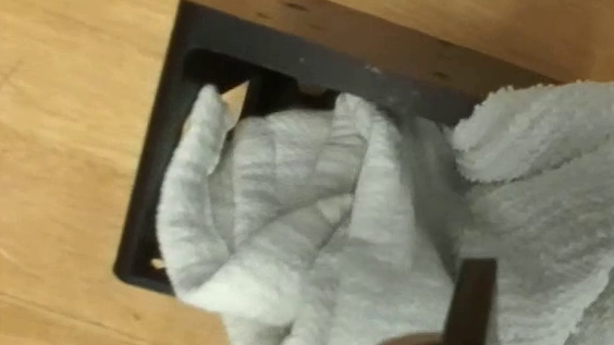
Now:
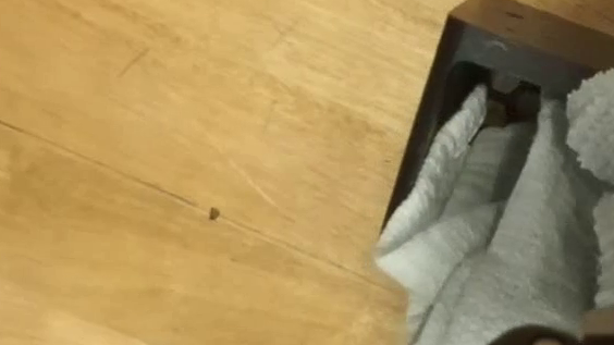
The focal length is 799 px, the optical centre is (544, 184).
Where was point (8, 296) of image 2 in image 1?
out of view
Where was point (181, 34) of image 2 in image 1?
out of view
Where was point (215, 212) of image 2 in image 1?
out of view
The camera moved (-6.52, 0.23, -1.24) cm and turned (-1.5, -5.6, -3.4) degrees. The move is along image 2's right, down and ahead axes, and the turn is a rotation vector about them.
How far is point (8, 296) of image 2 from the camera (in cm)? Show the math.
In image 1: out of view, so can't triangulate
Depth by eye ≈ 38.4 cm
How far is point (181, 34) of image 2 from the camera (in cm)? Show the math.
In image 1: out of view, so can't triangulate
Depth by eye ≈ 35.0 cm
